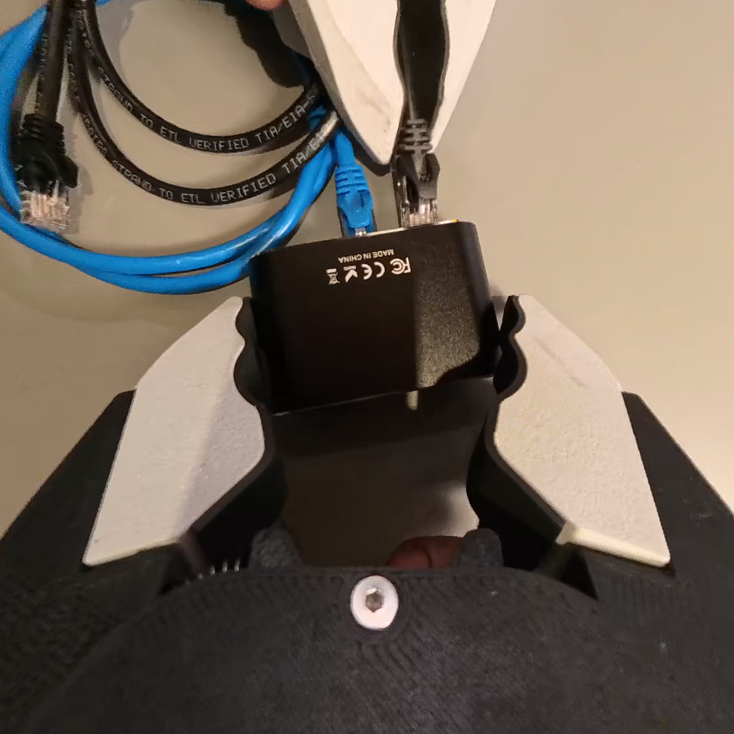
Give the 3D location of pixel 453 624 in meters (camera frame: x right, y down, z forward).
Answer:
(0.011, 0.030, 0.051)

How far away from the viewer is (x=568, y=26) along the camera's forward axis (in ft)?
0.480

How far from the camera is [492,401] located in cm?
14.1

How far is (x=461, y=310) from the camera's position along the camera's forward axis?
4.75 inches

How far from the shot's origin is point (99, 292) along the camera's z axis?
14.6 cm

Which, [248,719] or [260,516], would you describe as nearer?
[248,719]

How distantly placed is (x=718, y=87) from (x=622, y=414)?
0.535 feet

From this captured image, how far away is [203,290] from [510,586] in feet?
0.414

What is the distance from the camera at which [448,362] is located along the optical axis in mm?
120

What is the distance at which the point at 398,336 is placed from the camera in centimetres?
12.0

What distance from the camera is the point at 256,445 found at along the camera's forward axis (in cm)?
7.8

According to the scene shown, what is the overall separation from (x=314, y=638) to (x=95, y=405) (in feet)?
0.420

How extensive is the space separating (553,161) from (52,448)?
20.6 centimetres

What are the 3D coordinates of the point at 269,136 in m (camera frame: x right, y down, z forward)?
(-0.035, -0.085, 0.140)

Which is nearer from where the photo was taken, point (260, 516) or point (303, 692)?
point (303, 692)

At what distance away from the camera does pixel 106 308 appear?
0.477 ft

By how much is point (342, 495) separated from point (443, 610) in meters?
0.091

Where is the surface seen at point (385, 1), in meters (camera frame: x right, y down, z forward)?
(0.005, -0.099, 0.097)

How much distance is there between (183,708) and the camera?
0.047 metres
